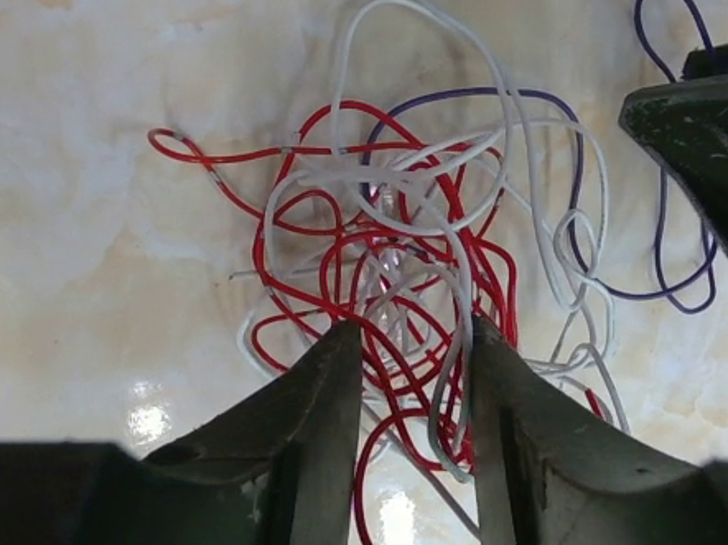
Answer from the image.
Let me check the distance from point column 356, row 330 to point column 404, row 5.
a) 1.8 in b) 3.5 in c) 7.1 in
b) 3.5 in
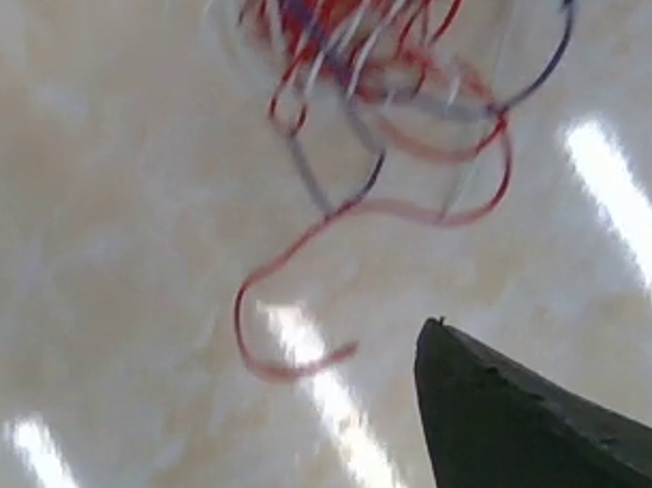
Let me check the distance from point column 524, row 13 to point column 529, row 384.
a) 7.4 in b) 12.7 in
a) 7.4 in
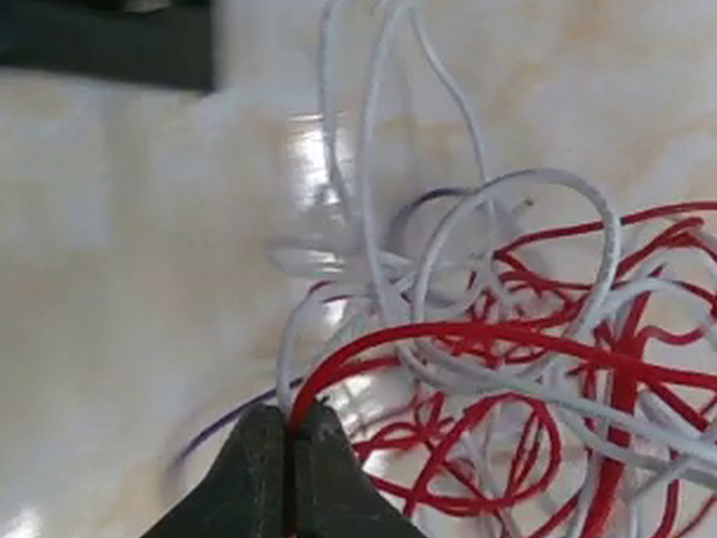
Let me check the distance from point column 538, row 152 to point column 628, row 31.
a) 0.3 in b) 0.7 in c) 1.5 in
c) 1.5 in
